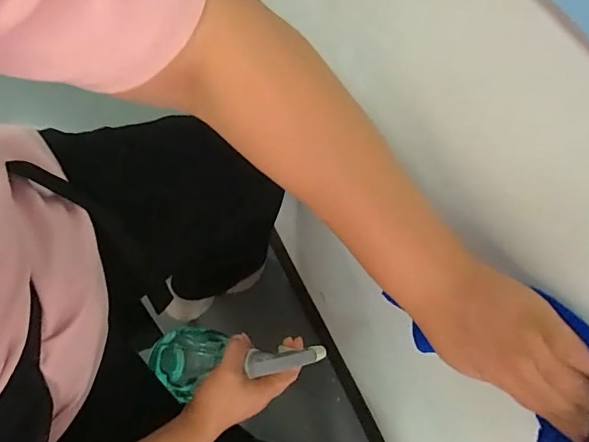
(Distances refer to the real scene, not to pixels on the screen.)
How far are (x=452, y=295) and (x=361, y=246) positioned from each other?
0.066m

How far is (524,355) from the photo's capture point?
0.283m

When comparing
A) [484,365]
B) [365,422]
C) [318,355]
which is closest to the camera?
[484,365]

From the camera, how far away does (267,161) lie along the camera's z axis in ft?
0.971

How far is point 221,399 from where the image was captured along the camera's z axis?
0.429 meters

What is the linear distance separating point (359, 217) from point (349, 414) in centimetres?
82.8

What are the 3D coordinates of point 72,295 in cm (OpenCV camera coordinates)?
(-19.4, 6.5, 39.5)

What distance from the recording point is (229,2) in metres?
0.245

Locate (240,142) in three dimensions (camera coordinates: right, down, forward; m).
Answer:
(-0.035, -0.051, 0.294)

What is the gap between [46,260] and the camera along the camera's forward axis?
39.5 cm

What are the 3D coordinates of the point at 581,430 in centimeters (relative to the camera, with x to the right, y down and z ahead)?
(18.4, 13.4, 28.9)

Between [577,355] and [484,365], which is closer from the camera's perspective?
[577,355]

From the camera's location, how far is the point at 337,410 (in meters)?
1.000

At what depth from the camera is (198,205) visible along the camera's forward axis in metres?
0.589

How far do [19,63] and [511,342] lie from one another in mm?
327

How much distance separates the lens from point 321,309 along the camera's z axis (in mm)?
919

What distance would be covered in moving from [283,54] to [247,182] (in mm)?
368

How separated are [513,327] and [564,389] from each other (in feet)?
0.154

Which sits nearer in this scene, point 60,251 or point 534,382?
point 534,382

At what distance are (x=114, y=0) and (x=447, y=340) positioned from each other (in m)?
0.283

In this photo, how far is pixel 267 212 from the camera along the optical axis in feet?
2.059

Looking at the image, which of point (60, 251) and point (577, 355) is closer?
point (577, 355)

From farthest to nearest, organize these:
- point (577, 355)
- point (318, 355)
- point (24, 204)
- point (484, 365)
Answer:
point (318, 355), point (24, 204), point (484, 365), point (577, 355)
